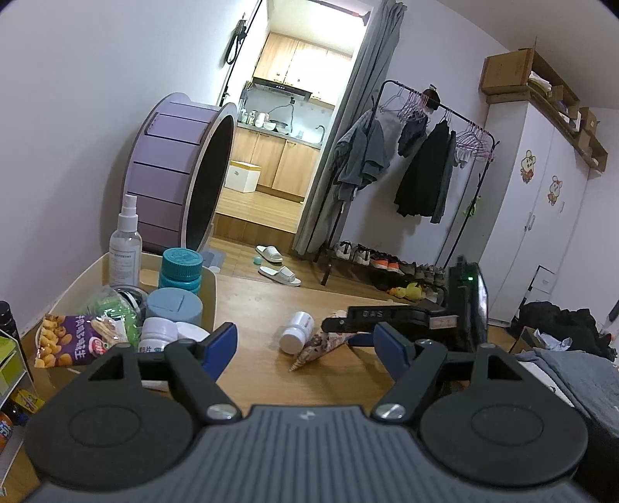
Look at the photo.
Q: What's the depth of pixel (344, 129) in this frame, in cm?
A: 186.5 centimetres from the camera.
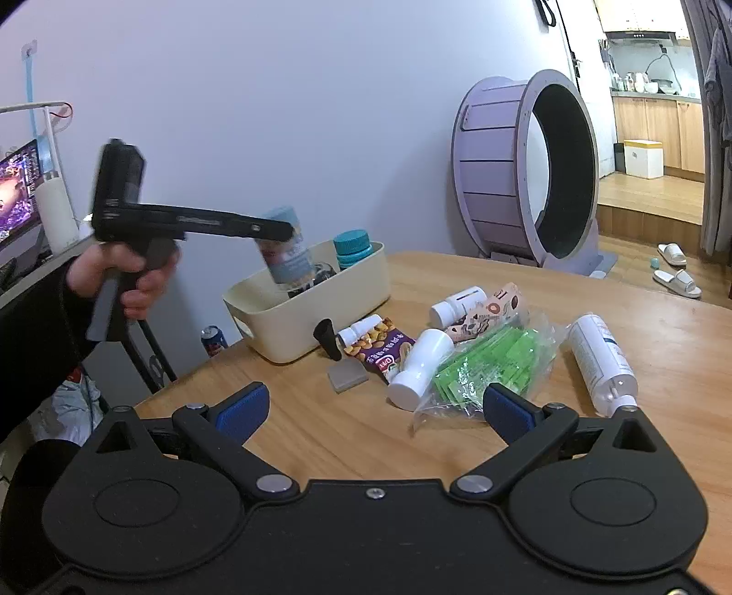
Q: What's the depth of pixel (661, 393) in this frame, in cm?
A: 19.7 centimetres from the camera.
